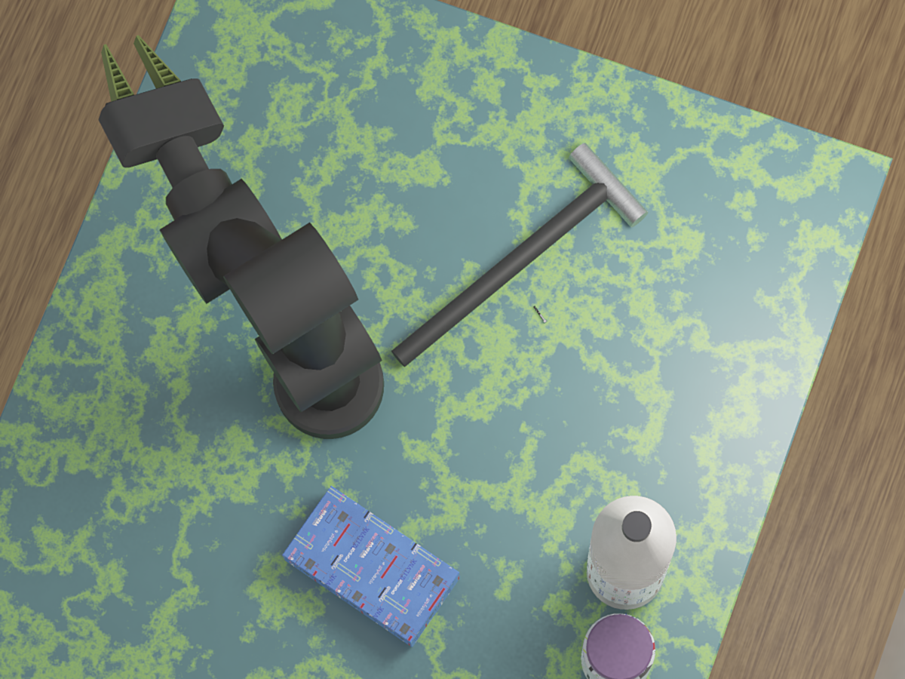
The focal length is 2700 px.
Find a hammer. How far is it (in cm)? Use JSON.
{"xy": [529, 250], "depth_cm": 310.3}
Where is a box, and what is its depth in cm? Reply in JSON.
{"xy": [371, 566], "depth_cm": 300.6}
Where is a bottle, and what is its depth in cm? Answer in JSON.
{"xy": [630, 551], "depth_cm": 276.9}
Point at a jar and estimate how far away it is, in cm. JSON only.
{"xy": [618, 649], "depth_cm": 290.5}
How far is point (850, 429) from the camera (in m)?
3.937
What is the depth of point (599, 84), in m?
3.174
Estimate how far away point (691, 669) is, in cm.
301.2
